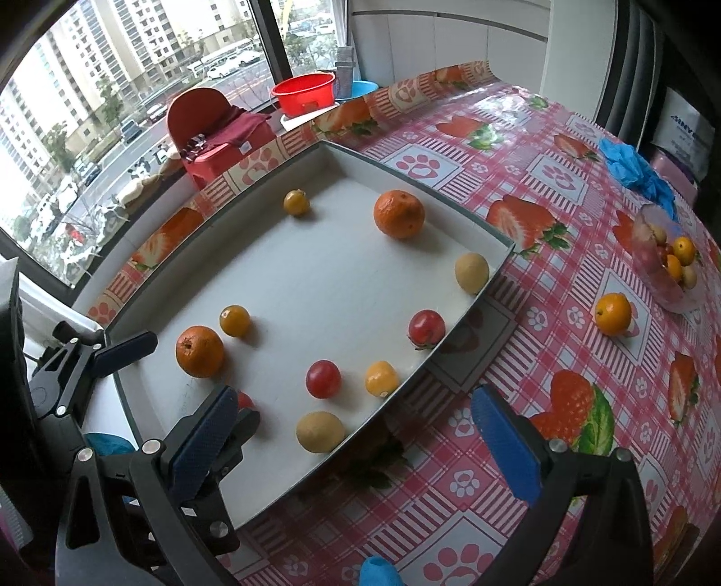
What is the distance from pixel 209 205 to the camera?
0.24 metres

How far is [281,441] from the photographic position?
159 millimetres

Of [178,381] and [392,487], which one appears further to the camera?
[178,381]

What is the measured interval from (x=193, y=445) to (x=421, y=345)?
13.2 centimetres

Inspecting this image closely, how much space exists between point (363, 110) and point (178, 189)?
4.086ft

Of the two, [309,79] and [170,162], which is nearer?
[170,162]

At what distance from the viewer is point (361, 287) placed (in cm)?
19.9

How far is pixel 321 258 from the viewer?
214 millimetres

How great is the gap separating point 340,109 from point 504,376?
0.32 m

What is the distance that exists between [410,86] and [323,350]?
15.02 inches

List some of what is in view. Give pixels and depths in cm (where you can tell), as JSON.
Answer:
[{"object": "clear bowl", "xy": [649, 235]}, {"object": "tan fruit", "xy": [320, 431], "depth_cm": 13.8}]

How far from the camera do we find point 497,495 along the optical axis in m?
0.13

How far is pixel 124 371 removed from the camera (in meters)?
0.18

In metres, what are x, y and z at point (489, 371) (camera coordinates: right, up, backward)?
(0.088, -0.041, -0.162)

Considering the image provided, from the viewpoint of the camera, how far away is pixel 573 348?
0.512 feet

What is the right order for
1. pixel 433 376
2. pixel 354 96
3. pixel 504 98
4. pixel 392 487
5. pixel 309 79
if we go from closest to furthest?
1. pixel 392 487
2. pixel 433 376
3. pixel 504 98
4. pixel 309 79
5. pixel 354 96

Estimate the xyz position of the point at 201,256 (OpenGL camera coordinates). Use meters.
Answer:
(-0.142, 0.048, -0.227)

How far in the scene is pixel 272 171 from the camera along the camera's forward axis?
0.23 metres
